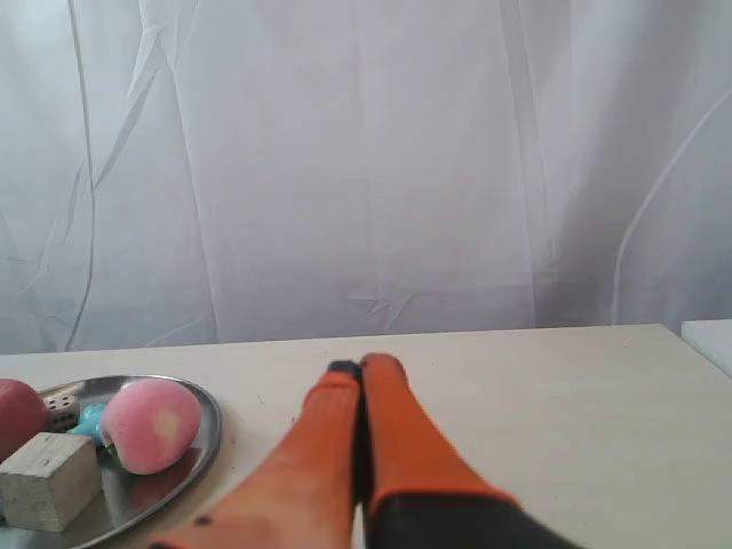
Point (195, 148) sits 78.4 cm from the camera.
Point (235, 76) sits 75.3 cm from the camera.
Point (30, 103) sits 78.4 cm from the camera.
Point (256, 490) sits 7.0 cm from the camera.
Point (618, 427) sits 51.0 cm from the camera.
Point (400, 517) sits 6.4 cm from the camera.
